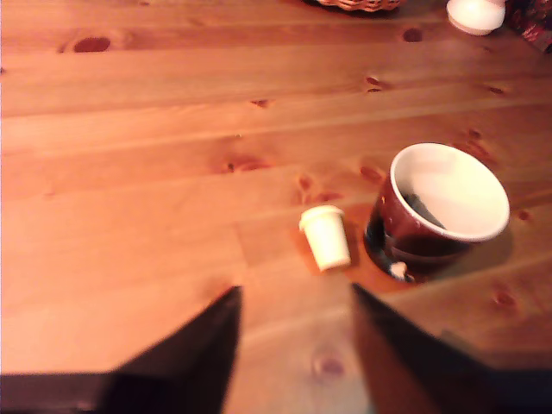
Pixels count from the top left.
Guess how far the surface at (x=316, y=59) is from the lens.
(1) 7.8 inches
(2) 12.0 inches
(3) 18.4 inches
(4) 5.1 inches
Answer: 3
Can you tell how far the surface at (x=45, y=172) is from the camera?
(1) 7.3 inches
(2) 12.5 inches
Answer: 2
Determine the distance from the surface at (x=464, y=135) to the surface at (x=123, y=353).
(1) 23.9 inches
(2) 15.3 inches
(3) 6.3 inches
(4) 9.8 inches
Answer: 2
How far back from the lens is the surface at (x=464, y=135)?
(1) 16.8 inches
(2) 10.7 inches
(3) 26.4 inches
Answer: 1
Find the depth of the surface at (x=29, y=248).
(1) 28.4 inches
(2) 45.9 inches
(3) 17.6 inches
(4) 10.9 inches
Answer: 4
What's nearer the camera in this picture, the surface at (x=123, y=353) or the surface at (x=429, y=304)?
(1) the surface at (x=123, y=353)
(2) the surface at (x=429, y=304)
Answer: 1
